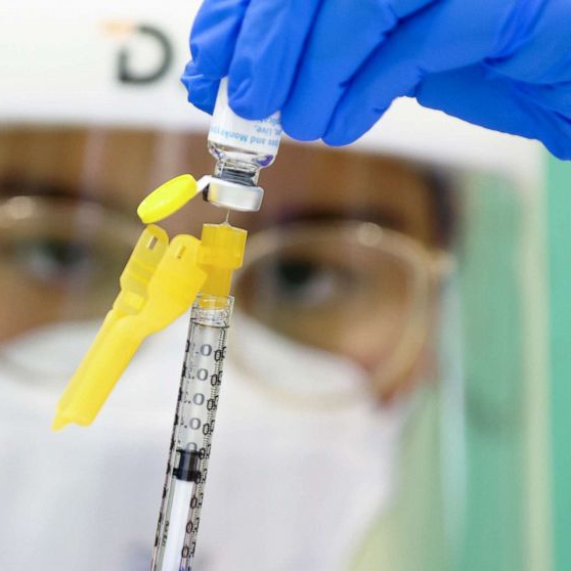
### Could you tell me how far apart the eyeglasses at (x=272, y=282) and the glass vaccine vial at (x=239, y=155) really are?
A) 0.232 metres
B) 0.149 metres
B)

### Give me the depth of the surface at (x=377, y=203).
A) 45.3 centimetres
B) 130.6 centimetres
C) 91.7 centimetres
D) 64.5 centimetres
A)

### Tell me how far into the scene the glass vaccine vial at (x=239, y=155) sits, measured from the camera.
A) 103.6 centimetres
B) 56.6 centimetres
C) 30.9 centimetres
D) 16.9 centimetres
C)

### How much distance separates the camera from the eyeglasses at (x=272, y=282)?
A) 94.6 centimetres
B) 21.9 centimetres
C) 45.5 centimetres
C)

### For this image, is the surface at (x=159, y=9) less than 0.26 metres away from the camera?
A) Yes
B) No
B)

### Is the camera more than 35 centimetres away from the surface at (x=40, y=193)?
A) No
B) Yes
B)

